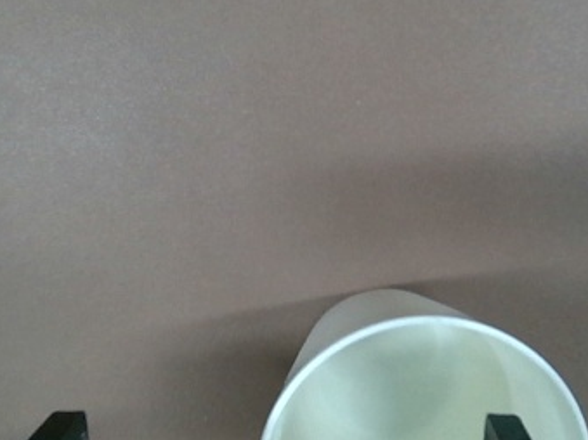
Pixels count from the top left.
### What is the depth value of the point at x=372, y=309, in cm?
It's roughly 18.9 cm from the lens.

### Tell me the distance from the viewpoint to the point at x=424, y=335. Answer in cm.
Looks like 23.0 cm.

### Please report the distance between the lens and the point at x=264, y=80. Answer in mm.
Depth: 225 mm.

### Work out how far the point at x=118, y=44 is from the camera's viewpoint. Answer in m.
Around 0.225 m.

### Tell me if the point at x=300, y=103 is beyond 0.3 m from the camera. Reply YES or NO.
NO

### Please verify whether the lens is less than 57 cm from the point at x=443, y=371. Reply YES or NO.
YES

